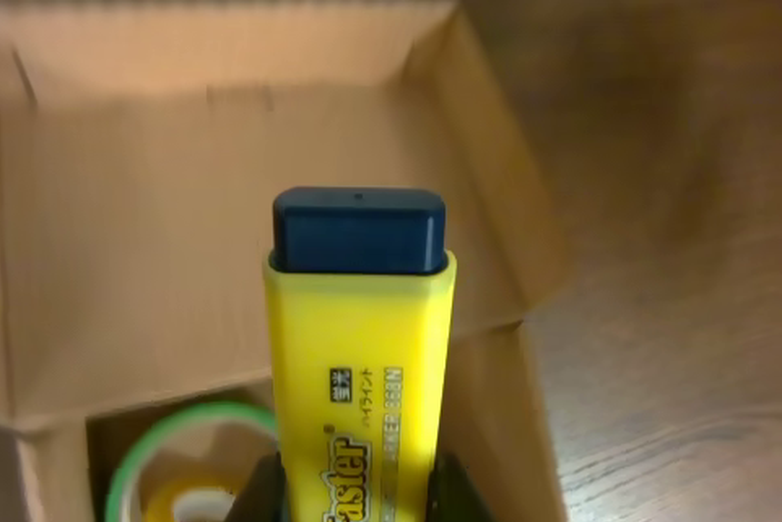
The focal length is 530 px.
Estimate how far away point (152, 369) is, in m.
0.186
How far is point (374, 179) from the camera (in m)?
0.232
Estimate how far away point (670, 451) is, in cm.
36.0
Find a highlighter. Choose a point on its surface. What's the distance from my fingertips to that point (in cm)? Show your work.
Where the fingertips would meet: at (358, 481), depth ≈ 9.5 cm
Highlighter: at (360, 267), depth ≈ 7.0 cm
Ahead = object depth - fingertip depth = 7.0 - 9.5 = -2.5 cm
Right of the fingertips ≈ 0.0 cm
Down from the fingertips ≈ -3.7 cm
Total distance = √(ahead² + right² + down²) = √((-2.5)² + 0.0² + (-3.7)²) = 4.5 cm
